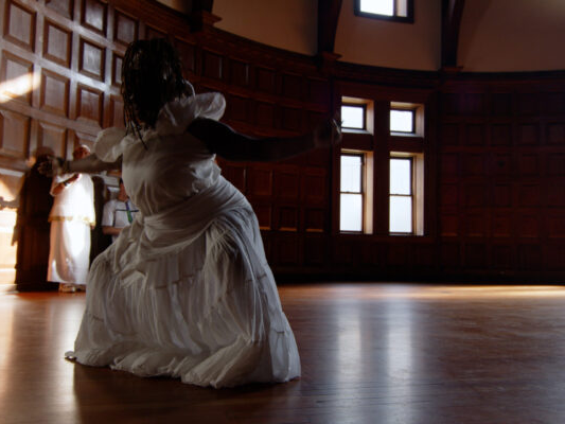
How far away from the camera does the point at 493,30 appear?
9.92 metres

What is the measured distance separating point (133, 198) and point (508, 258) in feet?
29.8

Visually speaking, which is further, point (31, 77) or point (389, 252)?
point (389, 252)

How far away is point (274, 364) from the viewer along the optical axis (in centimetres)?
170

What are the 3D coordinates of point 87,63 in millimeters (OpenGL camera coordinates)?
(-2307, 1762, -5954)

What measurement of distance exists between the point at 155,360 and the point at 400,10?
968cm

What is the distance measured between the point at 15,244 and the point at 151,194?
398 cm

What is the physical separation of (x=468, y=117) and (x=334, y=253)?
12.5 feet

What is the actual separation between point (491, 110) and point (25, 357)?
969 centimetres

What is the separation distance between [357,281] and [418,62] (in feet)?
14.8

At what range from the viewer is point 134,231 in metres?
1.99

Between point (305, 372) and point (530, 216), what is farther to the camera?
point (530, 216)

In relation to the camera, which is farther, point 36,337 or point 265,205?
point 265,205

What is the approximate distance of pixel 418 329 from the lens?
10.4ft

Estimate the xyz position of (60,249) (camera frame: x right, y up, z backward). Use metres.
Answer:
(-2.29, -0.39, -5.20)

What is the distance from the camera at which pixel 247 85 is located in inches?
329

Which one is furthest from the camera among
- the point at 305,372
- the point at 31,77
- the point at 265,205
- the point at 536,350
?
the point at 265,205

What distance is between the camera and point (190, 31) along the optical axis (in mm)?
7511

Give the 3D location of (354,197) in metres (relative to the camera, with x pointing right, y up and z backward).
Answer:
(1.36, 0.27, -9.50)

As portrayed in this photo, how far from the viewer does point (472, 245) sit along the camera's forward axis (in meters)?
9.58

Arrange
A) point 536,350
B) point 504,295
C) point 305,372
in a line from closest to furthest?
point 305,372, point 536,350, point 504,295

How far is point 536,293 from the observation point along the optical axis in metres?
6.80

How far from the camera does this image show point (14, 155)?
506 centimetres
